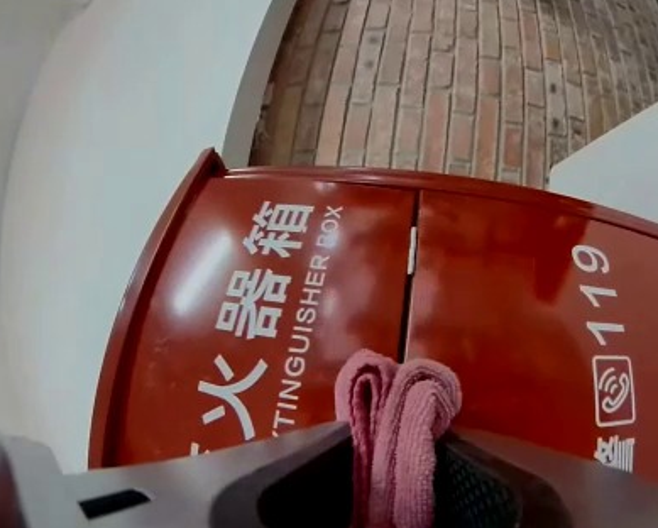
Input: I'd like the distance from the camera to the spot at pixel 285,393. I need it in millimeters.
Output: 135 millimeters
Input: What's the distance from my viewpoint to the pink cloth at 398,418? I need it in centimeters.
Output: 6.2 centimeters
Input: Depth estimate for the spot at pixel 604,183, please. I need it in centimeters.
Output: 25.2 centimeters
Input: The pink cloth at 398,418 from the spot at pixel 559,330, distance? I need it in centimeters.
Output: 13.3 centimeters
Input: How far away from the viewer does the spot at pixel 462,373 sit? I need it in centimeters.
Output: 11.9 centimeters
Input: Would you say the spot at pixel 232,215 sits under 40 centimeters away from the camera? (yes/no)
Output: Yes
